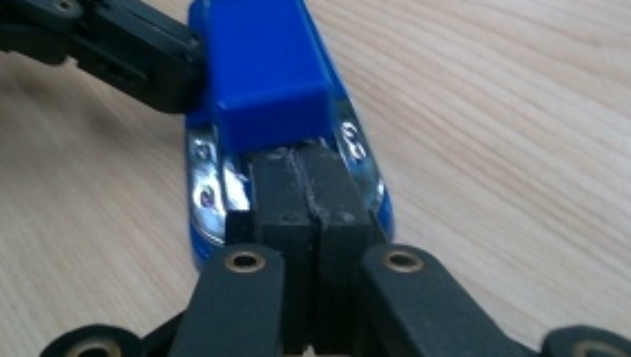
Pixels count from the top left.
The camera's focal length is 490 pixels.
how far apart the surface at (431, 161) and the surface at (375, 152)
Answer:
Around 0.7 in, point to point.
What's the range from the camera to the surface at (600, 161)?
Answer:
Roughly 6.2 in from the viewpoint.
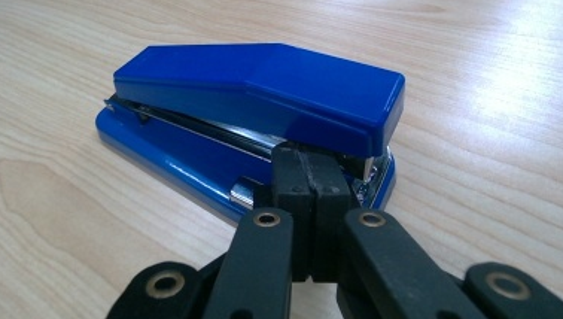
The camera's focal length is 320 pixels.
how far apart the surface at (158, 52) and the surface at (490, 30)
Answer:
Around 7.5 in, point to point.
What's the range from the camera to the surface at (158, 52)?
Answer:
Roughly 5.5 in from the viewpoint.
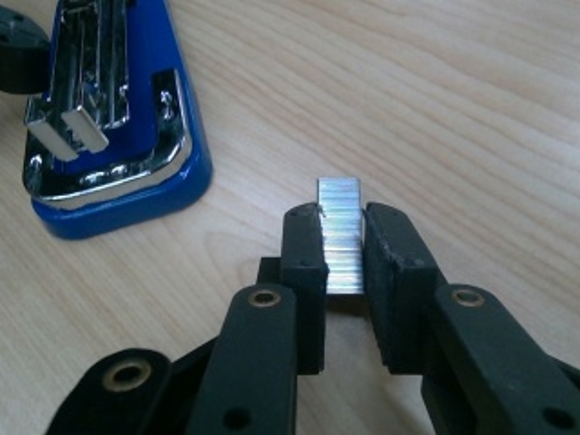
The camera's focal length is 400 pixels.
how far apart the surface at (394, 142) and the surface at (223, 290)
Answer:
Around 3.0 in, point to point.
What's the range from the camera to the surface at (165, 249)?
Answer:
Roughly 5.0 in from the viewpoint.
